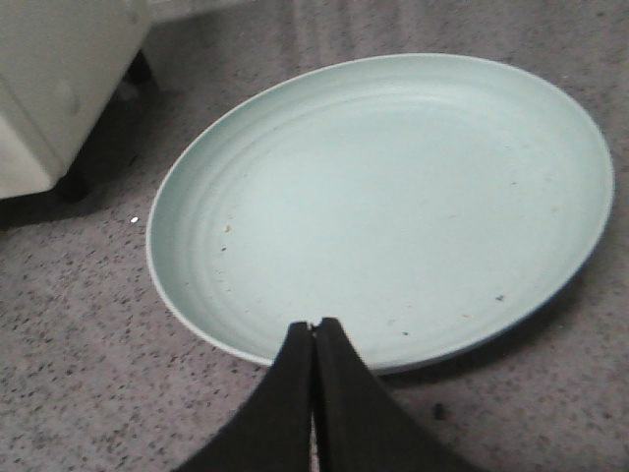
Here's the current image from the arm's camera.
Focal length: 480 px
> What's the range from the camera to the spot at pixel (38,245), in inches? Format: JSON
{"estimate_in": 11.0}
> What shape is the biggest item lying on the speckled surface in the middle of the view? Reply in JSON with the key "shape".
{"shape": "round"}
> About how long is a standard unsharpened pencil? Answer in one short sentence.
A standard unsharpened pencil is about 19 centimetres long.
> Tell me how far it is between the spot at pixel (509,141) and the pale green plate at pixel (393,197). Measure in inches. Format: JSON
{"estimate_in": 2.5}
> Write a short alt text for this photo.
Empty plate on a speckled countertop
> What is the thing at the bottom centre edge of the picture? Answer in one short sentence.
It is the dark tip of the gripper.
